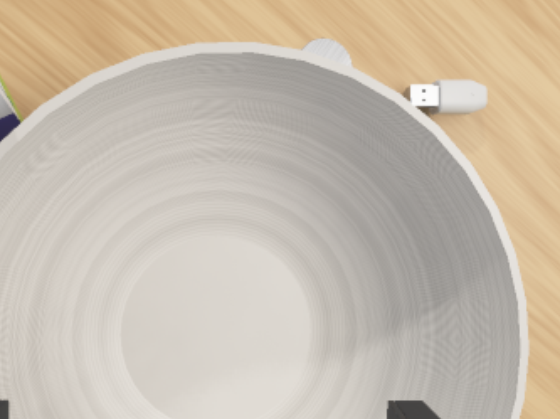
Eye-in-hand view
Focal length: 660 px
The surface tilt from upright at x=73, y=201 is 43 degrees.
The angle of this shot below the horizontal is 75 degrees.
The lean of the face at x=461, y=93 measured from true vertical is 88 degrees.
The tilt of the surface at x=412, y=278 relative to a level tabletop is 51 degrees.
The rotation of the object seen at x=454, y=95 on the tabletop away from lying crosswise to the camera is 3 degrees.
